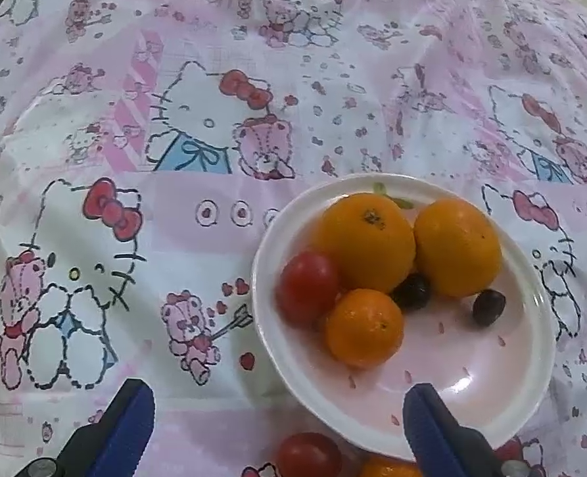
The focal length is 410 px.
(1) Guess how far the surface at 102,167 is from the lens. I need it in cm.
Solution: 24.7
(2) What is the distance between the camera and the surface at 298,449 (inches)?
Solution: 6.9
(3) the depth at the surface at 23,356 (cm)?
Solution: 17.8
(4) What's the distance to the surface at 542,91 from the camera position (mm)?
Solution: 401
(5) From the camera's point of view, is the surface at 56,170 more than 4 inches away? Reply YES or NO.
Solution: YES.
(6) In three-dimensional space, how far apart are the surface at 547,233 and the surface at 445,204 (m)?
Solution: 0.121
